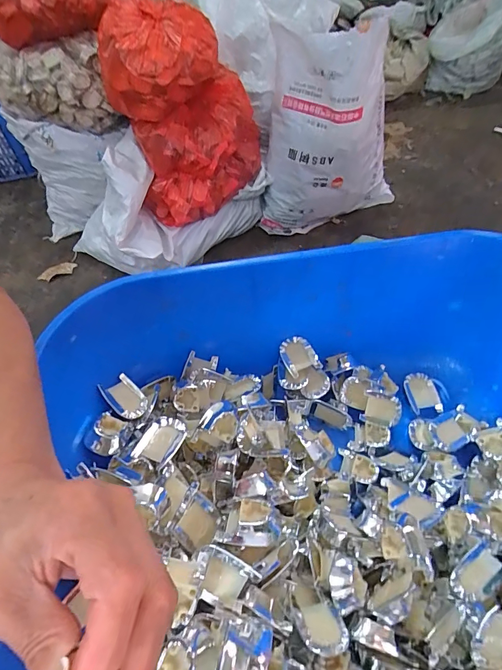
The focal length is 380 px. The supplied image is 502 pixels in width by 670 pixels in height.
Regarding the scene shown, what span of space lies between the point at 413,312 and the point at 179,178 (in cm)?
79.0

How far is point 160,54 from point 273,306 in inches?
30.51

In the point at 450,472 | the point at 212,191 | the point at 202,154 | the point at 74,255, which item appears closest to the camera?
the point at 450,472

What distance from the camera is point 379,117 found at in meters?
1.121

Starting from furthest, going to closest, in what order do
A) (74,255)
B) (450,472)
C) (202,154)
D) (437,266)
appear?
(74,255) → (202,154) → (437,266) → (450,472)

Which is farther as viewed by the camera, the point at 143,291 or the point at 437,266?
the point at 437,266

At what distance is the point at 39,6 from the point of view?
909 mm

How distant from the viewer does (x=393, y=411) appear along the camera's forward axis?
0.463 metres

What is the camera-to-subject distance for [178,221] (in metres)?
1.100

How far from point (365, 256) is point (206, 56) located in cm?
77.6

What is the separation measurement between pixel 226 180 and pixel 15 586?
1.103m

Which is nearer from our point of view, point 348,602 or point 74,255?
point 348,602

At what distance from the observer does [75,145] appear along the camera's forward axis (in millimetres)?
1097

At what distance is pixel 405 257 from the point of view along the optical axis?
1.515 ft

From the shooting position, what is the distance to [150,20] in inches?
34.41

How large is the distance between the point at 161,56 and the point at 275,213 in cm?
53.8

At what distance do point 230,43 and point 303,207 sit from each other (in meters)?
0.547

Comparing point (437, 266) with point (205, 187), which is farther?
point (205, 187)

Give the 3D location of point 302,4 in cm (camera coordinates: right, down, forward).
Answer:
(16.6, -107.0, 122.0)

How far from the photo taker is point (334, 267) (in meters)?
0.450

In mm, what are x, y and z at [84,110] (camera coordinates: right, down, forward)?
(-456, -614, 1033)

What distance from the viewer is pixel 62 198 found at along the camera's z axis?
3.963 feet

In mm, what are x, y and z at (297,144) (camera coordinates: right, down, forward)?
(134, -549, 1084)
